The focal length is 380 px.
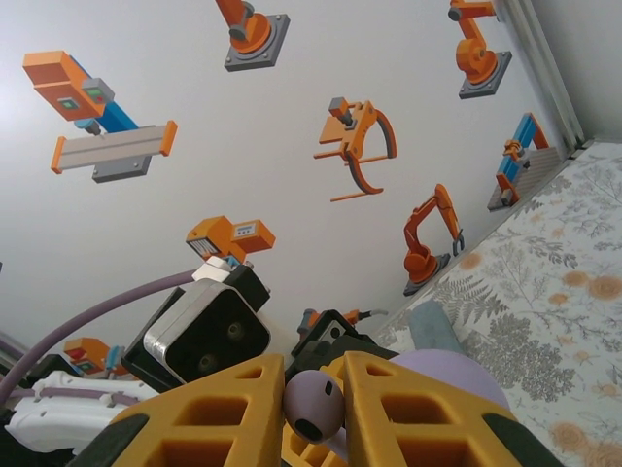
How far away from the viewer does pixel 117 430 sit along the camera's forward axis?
2.35 inches

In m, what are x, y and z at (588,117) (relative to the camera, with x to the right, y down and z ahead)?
(0.557, -0.232, 0.764)

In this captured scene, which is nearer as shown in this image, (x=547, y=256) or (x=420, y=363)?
(x=420, y=363)

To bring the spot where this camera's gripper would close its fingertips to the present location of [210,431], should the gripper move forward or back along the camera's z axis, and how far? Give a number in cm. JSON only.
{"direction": "back", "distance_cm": 3.4}

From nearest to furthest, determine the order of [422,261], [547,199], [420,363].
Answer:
[420,363], [547,199], [422,261]

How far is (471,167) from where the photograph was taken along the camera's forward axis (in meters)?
0.752

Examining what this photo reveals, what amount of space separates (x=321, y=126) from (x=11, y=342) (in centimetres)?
61.6

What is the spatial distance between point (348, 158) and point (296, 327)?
335 mm

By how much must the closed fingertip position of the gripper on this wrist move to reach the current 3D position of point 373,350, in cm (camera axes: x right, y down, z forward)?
(2.7, 1.8, 7.7)

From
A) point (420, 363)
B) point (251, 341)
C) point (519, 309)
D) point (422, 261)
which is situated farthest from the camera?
point (422, 261)

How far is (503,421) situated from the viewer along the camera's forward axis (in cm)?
6.2

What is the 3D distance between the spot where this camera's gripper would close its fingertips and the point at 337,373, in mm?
82

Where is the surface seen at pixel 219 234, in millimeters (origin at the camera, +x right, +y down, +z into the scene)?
(-159, 4, 656)

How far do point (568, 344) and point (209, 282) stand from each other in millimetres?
482

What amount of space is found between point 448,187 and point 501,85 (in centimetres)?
21.4

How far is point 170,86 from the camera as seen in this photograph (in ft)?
1.885

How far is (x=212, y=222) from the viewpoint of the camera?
64.7 cm

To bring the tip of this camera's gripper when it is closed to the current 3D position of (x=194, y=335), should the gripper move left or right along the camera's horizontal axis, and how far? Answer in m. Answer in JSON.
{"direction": "left", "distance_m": 0.049}

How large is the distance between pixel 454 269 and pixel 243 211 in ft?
1.291

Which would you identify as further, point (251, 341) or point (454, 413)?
point (251, 341)

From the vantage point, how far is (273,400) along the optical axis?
0.070 m

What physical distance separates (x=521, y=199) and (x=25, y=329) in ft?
3.117

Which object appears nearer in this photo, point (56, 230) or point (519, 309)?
point (519, 309)

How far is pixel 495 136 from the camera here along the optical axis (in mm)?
747

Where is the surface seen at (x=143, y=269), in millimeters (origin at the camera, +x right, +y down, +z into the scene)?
(-282, 62, 637)

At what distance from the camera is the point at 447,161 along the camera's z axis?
734mm

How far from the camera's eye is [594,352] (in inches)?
17.45
